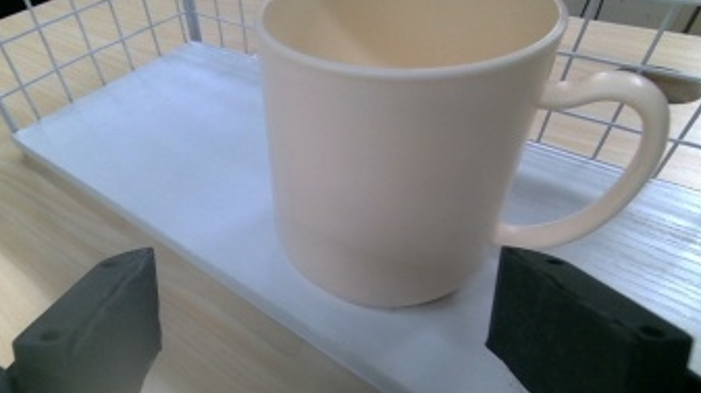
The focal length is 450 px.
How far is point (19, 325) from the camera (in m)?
0.20
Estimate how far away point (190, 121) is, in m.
0.27
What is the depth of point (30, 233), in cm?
23.6
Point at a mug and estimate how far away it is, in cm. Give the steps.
Location: (398, 142)
Opposite edges: (271, 151), (662, 151)
Span in the image = 662 - 271 = 391 px
Actual span ~ 10.6 cm
Depth = focal length * actual span / span in the image = 450 * 10.6 / 391 = 12.2 cm
